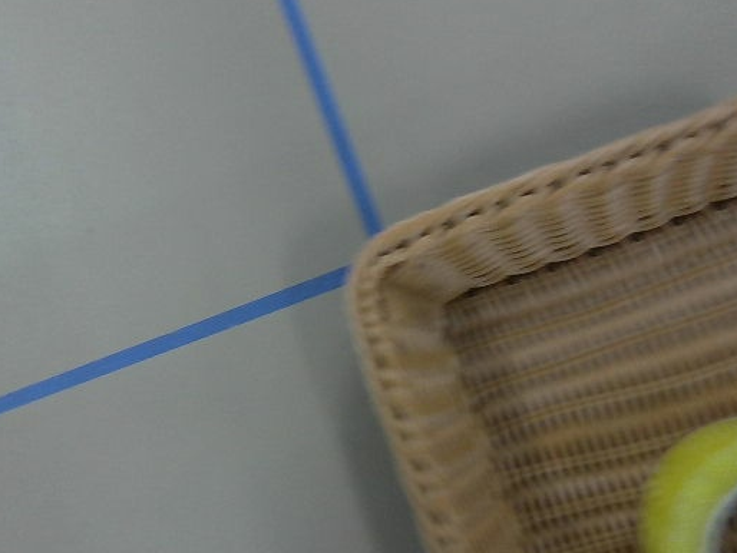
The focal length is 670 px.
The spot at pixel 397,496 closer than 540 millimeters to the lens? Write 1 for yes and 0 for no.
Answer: 1
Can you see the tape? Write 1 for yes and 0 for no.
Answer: 1
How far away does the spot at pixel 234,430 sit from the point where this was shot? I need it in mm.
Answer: 368 millimeters
